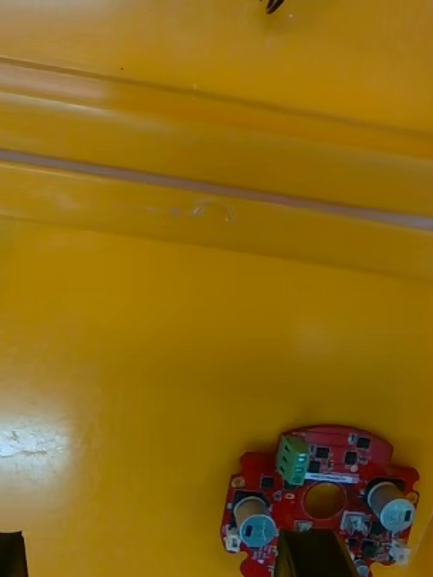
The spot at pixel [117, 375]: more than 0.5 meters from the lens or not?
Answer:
No.
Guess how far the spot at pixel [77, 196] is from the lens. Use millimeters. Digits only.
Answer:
144
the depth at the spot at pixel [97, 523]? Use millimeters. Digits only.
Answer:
264
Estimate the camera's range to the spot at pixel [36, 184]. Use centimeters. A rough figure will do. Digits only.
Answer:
14
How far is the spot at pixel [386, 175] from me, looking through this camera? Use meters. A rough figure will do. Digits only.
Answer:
0.15
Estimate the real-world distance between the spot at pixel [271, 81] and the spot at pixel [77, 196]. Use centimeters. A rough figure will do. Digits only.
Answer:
9
